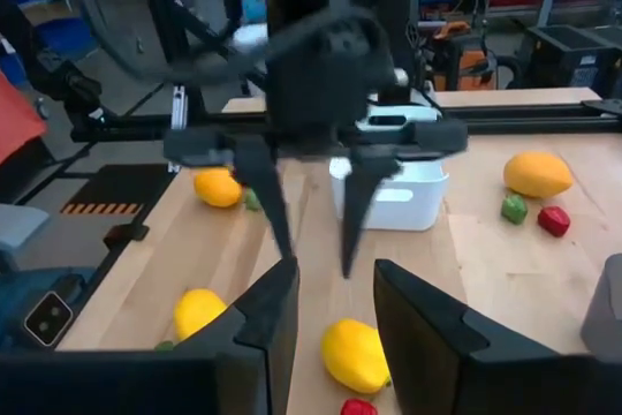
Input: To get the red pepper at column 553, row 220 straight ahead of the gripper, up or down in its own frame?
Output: Down.
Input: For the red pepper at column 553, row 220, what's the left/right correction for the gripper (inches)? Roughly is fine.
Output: Right 11 inches.
